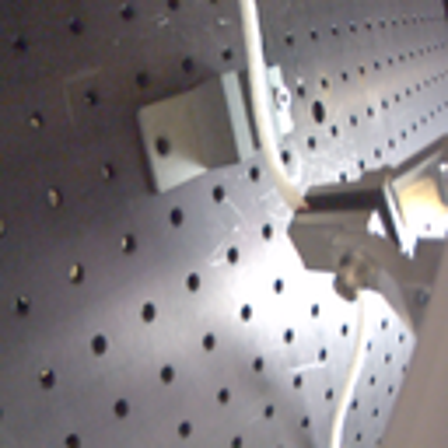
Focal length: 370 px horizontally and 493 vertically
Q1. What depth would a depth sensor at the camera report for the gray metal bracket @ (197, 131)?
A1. Approximately 16.9 cm

